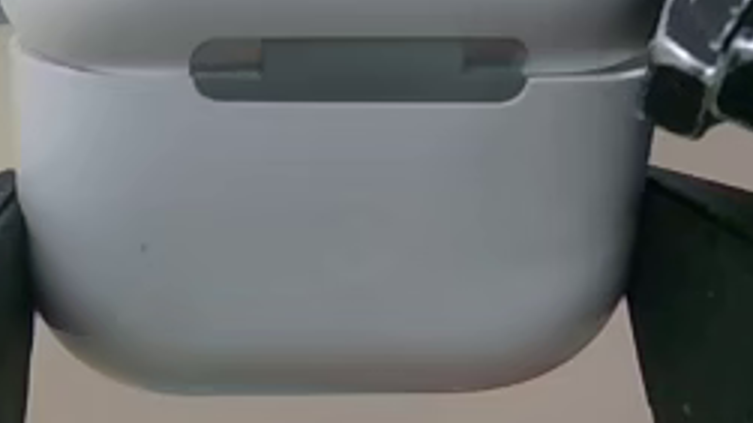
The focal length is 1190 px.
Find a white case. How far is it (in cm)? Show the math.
Position in the image: (334, 100)
Opposite edges: (16, 99), (640, 99)
Size in pixels = 640 - 16 = 624 px
Actual size ~ 4.4 cm
Depth = focal length * actual size / size in pixels = 1190 * 4.4 / 624 = 8.4 cm
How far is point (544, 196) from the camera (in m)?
0.086
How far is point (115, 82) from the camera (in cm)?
8.2
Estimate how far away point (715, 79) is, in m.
0.066
